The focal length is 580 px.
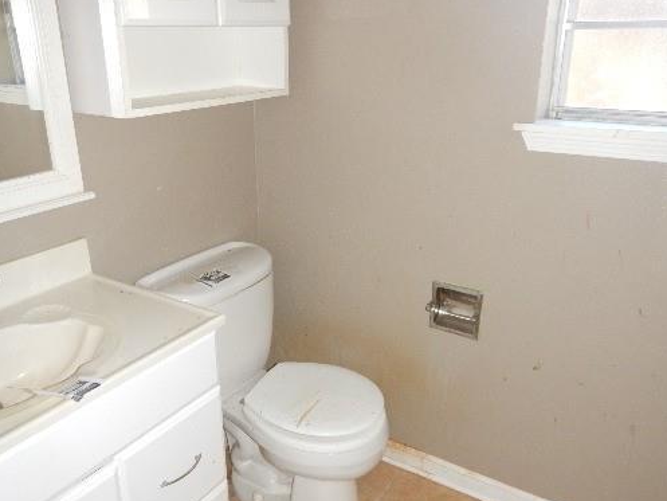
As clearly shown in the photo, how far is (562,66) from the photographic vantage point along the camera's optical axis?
1541 millimetres

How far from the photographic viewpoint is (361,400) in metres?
1.68

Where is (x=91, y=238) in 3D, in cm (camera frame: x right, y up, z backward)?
(-64, 3, -152)

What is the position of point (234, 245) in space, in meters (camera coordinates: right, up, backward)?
(-0.33, 0.02, -1.93)

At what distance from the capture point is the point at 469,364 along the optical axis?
5.96 ft

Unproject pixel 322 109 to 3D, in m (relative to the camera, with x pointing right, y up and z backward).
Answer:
(-0.03, 0.44, -1.83)

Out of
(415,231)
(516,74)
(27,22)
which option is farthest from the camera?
(415,231)

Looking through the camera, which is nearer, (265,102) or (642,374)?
(642,374)

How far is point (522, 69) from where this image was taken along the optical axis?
4.86 feet

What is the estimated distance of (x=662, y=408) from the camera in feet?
5.11

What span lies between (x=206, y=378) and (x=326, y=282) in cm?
76

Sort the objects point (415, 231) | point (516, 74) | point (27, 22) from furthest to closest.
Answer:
point (415, 231)
point (516, 74)
point (27, 22)

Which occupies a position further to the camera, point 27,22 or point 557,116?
point 557,116

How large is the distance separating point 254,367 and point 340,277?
1.35 feet

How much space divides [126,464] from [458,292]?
3.43ft

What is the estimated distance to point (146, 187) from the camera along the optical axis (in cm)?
163

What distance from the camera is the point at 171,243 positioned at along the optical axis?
174 cm

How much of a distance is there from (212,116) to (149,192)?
330mm

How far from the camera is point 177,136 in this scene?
169 cm

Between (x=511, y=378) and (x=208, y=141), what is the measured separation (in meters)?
1.17

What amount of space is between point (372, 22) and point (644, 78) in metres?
0.73

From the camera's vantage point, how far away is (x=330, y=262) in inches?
78.1

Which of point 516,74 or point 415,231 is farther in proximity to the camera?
point 415,231
